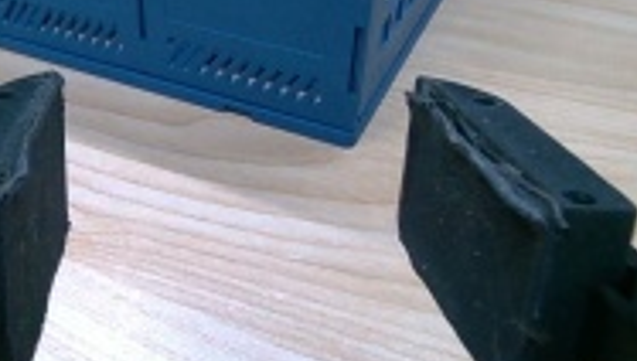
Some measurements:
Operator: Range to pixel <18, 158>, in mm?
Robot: 78 mm.
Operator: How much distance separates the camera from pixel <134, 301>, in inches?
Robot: 8.1 in.
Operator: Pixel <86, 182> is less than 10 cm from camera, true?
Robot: No.
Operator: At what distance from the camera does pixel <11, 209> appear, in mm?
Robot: 73 mm.
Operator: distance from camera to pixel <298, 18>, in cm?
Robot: 24.3 cm.
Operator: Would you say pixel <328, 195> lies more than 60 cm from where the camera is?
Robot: No.
